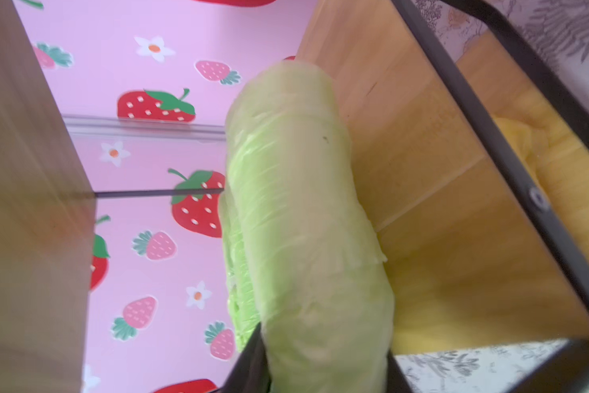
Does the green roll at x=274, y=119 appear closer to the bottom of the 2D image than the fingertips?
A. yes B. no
B.
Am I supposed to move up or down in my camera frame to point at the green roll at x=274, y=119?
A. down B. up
B.
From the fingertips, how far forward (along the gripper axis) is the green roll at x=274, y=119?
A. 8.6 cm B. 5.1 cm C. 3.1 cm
C.
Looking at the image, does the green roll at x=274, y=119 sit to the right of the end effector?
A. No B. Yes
A.
